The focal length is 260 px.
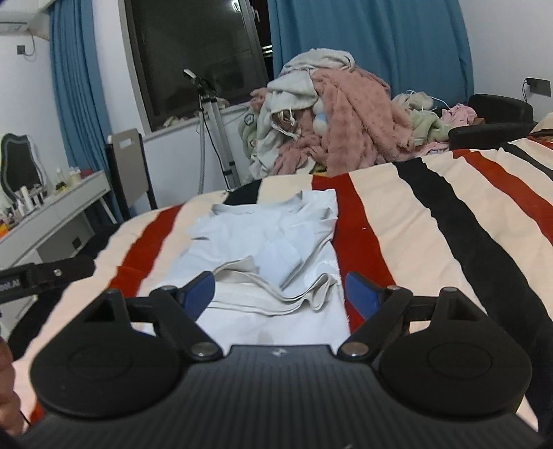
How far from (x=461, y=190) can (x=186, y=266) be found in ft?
1.722

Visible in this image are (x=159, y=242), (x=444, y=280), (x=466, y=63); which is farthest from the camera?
(x=466, y=63)

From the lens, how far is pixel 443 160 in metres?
0.542

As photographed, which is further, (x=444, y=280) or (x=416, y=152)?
(x=416, y=152)

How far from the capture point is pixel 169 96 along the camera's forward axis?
153.9 centimetres

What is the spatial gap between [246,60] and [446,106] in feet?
4.253

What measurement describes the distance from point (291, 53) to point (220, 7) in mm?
642

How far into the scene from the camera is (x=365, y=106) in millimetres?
940

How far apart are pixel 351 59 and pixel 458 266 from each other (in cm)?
110.2

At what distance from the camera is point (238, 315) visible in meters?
0.268

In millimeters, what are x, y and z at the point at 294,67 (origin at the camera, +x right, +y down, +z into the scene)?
(70, -721, 1119)

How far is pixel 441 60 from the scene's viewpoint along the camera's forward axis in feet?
4.090

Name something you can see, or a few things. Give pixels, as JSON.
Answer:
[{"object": "white desk", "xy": [52, 214]}]

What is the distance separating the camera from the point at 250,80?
1517 mm

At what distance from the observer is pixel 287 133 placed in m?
1.065

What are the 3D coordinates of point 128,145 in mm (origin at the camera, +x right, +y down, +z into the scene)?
(-719, -321, 1026)

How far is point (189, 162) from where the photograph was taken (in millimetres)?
1620

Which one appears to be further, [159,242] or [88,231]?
[88,231]
